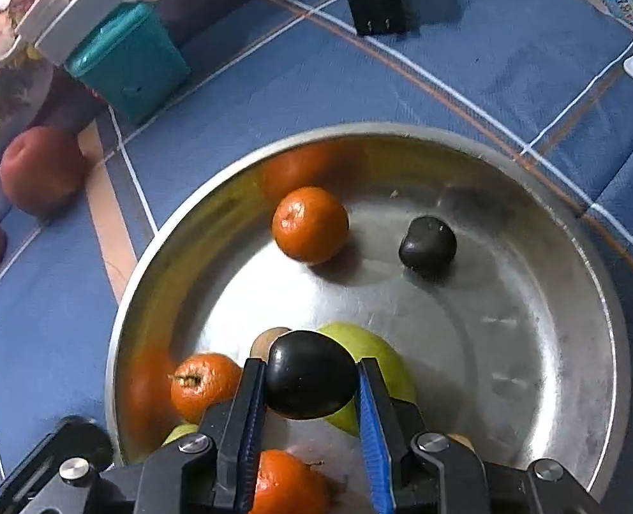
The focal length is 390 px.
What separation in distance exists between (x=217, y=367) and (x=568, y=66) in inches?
11.24

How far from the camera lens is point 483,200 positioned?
169mm

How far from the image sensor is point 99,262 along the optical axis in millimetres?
247

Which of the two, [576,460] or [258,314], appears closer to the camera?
[576,460]

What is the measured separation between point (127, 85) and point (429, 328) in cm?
28.4

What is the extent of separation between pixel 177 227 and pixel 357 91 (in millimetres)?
143

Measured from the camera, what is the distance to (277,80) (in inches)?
10.48

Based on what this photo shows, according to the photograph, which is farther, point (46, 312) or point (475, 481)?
point (46, 312)

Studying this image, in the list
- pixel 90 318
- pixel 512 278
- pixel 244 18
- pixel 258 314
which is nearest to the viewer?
pixel 512 278

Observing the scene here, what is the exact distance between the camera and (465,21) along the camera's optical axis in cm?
24.3

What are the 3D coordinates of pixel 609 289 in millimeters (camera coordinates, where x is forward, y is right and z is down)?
(122, 115, 12)

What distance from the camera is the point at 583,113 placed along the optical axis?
0.19 metres

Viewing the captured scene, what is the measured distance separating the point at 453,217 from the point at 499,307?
49 millimetres

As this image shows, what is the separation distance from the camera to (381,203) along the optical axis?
0.651ft

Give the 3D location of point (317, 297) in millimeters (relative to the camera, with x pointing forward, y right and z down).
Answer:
(194, 0, 20)

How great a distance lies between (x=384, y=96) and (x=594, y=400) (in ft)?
0.68

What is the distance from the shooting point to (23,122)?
295 mm

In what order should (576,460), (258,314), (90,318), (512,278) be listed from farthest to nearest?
1. (90,318)
2. (258,314)
3. (512,278)
4. (576,460)

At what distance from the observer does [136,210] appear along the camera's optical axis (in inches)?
10.02

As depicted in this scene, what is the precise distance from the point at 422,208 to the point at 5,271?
0.37 meters

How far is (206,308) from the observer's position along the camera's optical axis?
20.6 cm

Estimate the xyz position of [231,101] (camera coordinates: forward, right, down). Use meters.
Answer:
(0.272, -0.062, -0.117)
